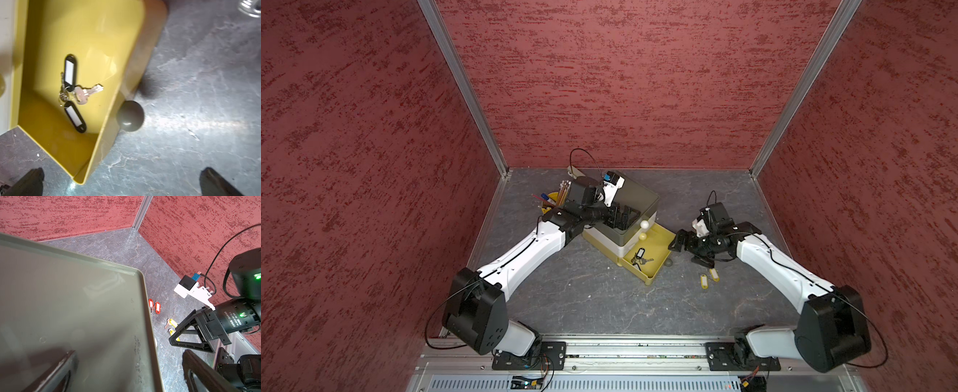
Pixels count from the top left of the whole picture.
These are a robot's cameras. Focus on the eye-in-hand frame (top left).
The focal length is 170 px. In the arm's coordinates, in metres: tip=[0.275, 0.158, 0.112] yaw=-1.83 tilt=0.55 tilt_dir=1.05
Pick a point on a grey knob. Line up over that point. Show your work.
Grey knob: at (129, 115)
Spot straight below the gripper: (168, 106)
Offset right in the picture ≈ -0.026 m
Offset up in the picture ≈ 0.003 m
Picture right, in the arm's axes = (cos(yaw), sin(yaw)) = (cos(-1.83), sin(-1.83)) = (-0.256, -0.967)
Picture up, in the arm's axes = (-sin(yaw), cos(yaw)) = (0.967, -0.256)
Move = offset right · picture right + offset up · picture up = -0.026 · (-0.256, -0.967) + 0.003 · (0.967, -0.256) = (0.010, 0.024) m
New position = tip + move = (0.275, 0.158) + (0.010, 0.024) = (0.285, 0.182) m
Distance to move = √(0.010² + 0.024²) = 0.026 m
Already lined up (within 0.02 m)? 0.026 ≥ 0.02, so no
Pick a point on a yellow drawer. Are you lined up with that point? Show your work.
Yellow drawer: at (79, 23)
Spot straight below the gripper: (168, 106)
Offset right in the picture ≈ -0.113 m
Offset up in the picture ≈ 0.078 m
Picture right, in the arm's axes = (cos(yaw), sin(yaw)) = (cos(-1.83), sin(-1.83)) = (-0.256, -0.967)
Picture up, in the arm's axes = (-sin(yaw), cos(yaw)) = (0.967, -0.256)
Move = offset right · picture right + offset up · picture up = -0.113 · (-0.256, -0.967) + 0.078 · (0.967, -0.256) = (0.104, 0.089) m
New position = tip + move = (0.275, 0.158) + (0.104, 0.089) = (0.379, 0.247) m
Distance to move = √(0.104² + 0.089²) = 0.137 m
Lined up (within 0.02 m)? 0.137 ≥ 0.02, so no
